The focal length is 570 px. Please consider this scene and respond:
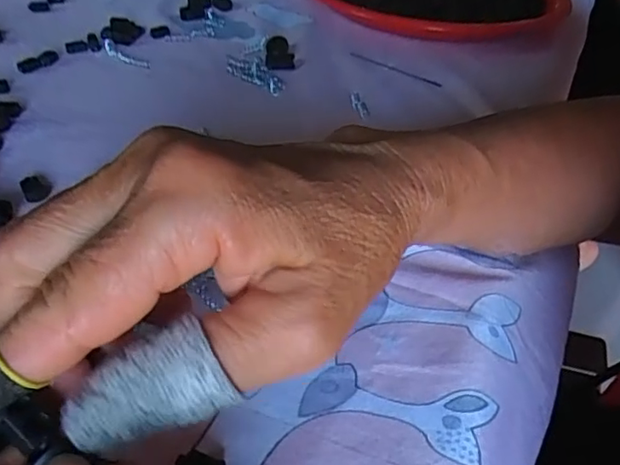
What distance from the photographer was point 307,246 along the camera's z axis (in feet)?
0.508

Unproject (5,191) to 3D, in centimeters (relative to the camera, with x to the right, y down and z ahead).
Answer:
(-15.5, -2.1, 29.8)

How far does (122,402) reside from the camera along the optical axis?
14.1cm

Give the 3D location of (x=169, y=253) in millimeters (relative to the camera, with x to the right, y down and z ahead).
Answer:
(-34, 5, 140)

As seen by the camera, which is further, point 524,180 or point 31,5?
point 31,5

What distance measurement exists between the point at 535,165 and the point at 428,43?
0.920ft

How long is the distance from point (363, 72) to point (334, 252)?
0.312 metres

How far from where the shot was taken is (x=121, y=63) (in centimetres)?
42.5

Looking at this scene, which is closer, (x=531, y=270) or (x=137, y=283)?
(x=137, y=283)

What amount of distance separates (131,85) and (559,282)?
0.300 meters

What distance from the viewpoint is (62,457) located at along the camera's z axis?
13.9cm

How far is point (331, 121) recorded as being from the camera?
40.9 cm

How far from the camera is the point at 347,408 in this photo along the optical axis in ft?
0.694

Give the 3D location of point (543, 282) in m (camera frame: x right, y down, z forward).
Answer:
(0.113, 0.024, 0.274)

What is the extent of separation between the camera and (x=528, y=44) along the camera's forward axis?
0.499m

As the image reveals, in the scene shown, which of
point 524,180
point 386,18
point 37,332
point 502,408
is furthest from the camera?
point 386,18

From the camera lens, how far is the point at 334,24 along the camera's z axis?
514 mm

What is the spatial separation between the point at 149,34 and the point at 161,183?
0.376 meters

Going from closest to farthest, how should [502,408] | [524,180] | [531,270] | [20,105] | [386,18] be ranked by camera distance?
[502,408]
[524,180]
[531,270]
[20,105]
[386,18]

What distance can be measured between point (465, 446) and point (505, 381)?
0.039m

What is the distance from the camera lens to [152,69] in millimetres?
417

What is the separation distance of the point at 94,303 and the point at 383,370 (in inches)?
4.92
